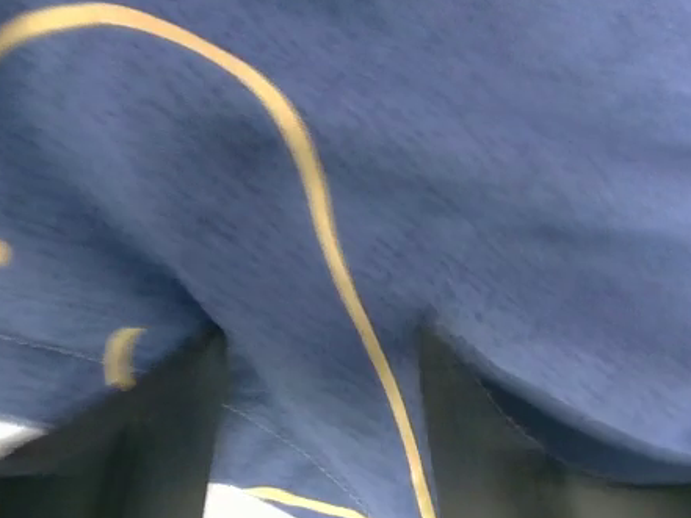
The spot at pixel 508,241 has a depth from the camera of 147 mm.
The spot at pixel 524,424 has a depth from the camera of 83 mm.
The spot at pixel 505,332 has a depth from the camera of 151 mm.
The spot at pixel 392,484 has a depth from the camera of 159 mm.
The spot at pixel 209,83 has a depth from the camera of 111 mm.
